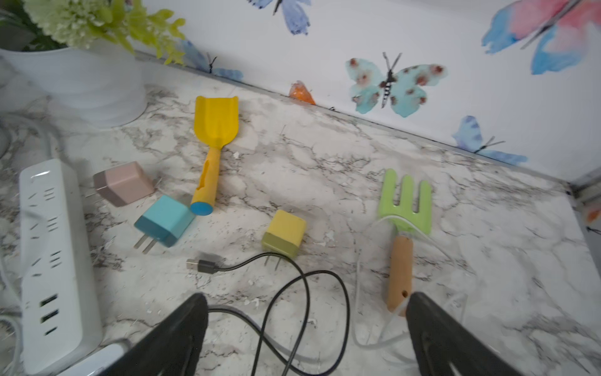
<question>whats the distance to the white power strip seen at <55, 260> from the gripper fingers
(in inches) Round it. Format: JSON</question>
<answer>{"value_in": 11}</answer>
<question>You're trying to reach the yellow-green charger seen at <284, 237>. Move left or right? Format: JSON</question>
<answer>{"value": "left"}</answer>
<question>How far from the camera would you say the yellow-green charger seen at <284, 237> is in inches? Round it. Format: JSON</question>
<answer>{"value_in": 9}</answer>
